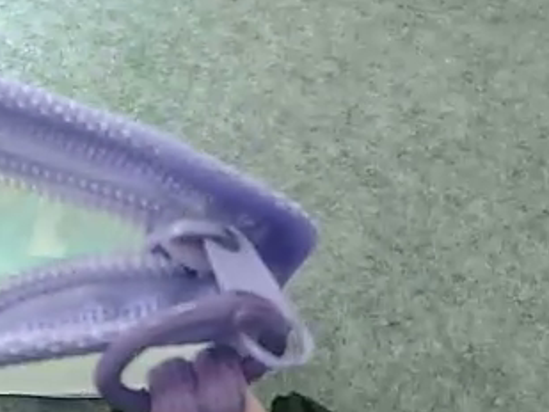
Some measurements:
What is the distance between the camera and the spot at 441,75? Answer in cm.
Depth: 37.7 cm.
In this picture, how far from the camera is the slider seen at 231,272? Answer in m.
Somewhere near 0.103 m.
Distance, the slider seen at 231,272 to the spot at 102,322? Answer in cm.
Roughly 1.8 cm.
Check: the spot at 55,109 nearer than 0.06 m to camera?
nope
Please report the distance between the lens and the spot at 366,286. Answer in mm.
It's roughly 312 mm from the lens.
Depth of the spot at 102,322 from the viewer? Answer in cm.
I'd estimate 10.4 cm.
